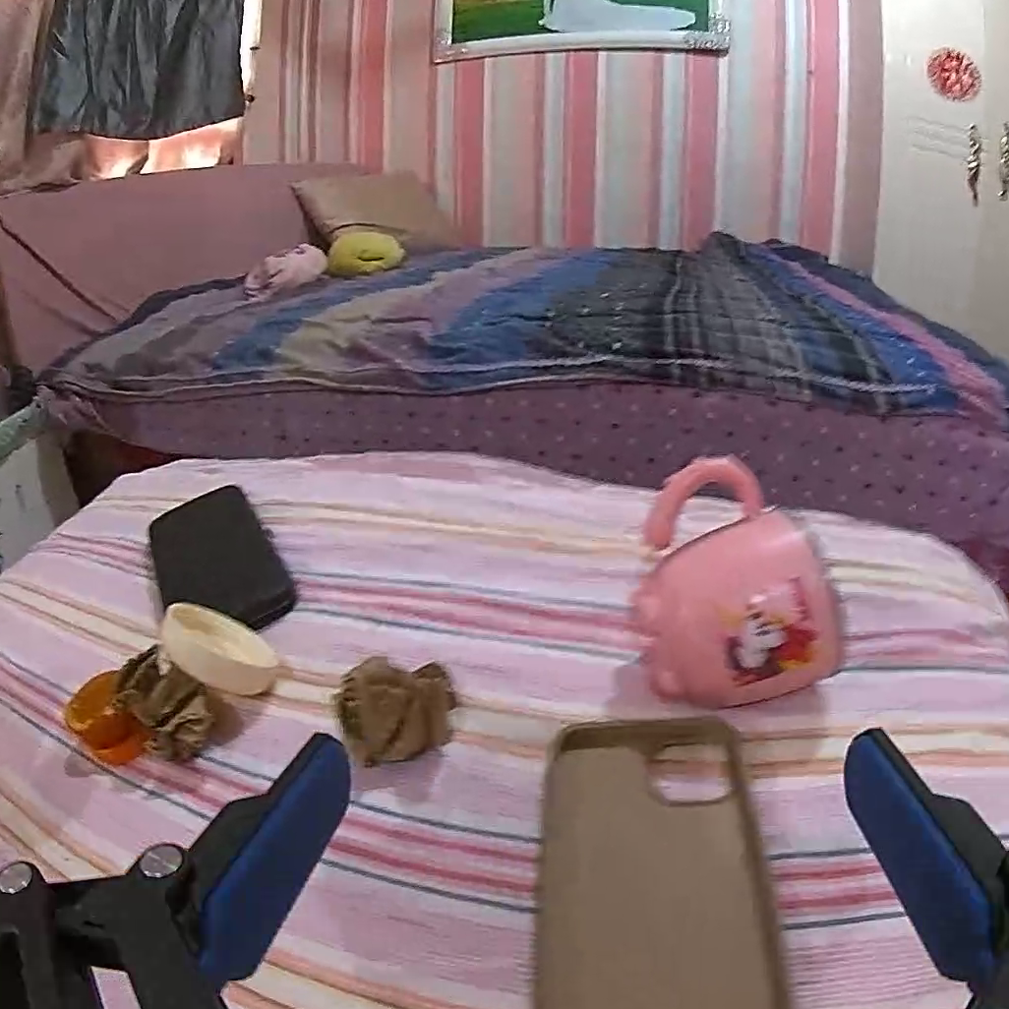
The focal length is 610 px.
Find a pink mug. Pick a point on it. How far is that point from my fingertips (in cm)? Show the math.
Where the fingertips would meet: pixel (598, 723), depth ≈ 12.9 cm
Pink mug: pixel (737, 615), depth ≈ 22.4 cm
Ahead = object depth - fingertip depth = 22.4 - 12.9 = 9.5 cm
Right of the fingertips ≈ 5.3 cm
Down from the fingertips ≈ -1.4 cm
Total distance = √(ahead² + right² + down²) = √(9.5² + 5.3² + (-1.4)²) = 11.0 cm
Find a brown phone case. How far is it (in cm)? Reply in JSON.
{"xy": [660, 992], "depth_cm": 14.8}
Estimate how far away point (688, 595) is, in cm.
23.2
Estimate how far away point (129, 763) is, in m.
0.21
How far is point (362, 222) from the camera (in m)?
2.04
